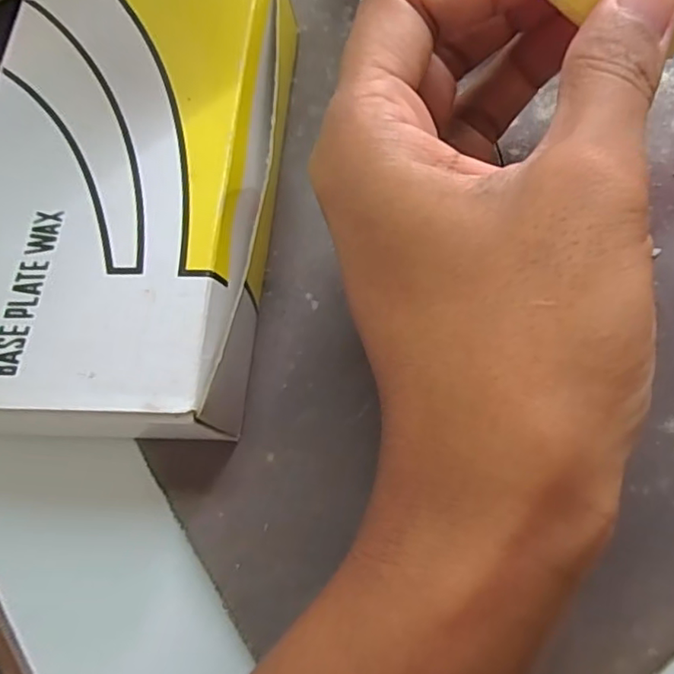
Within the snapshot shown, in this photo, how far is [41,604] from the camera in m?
0.166

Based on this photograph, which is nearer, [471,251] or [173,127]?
[471,251]

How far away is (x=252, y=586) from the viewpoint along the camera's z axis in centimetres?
15.2

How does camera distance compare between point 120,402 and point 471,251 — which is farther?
point 120,402

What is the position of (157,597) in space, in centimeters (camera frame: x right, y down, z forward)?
(-4.6, 7.0, 16.3)

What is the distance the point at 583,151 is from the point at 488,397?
4.6cm

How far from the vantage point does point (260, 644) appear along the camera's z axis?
14.6 cm

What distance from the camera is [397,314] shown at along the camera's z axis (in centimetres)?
10.4

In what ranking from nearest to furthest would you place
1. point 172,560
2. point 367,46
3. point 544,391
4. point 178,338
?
point 544,391
point 367,46
point 178,338
point 172,560

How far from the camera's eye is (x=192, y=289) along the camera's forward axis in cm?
15.0

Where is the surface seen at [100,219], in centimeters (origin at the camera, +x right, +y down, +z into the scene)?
(-6.0, -3.1, 16.4)

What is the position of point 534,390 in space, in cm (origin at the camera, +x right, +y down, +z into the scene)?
(3.1, 0.8, 8.6)

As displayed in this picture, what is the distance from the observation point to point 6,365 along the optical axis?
15.3 centimetres

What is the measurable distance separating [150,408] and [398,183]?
78mm

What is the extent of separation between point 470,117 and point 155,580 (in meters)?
0.155

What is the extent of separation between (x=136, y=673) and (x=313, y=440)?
2.82 inches

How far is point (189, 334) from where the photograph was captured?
14.7 centimetres

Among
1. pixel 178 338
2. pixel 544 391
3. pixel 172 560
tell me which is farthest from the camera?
pixel 172 560

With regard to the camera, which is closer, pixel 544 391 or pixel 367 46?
pixel 544 391

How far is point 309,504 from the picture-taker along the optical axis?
15.8 centimetres

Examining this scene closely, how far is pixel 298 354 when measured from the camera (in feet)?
0.570

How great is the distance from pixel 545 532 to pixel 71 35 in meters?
0.195

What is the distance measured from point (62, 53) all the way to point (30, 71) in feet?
0.035
